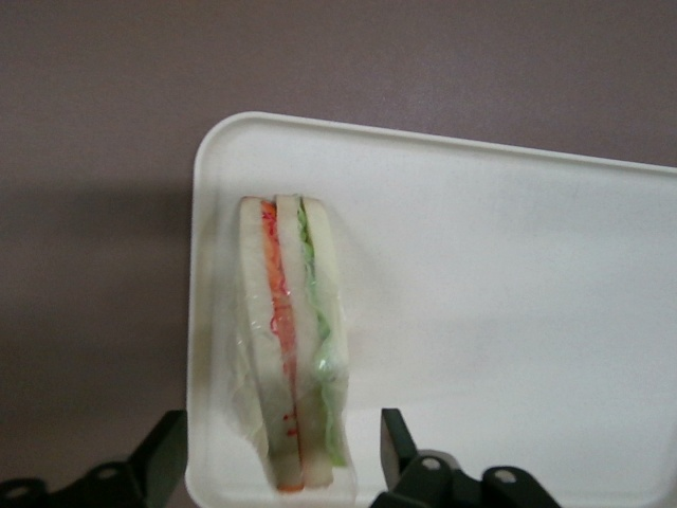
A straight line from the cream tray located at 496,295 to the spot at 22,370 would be 31 cm long.
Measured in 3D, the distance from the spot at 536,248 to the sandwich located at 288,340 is 18 cm.
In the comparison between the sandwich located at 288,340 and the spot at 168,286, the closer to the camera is the sandwich located at 288,340.
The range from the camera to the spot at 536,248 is 27 cm.
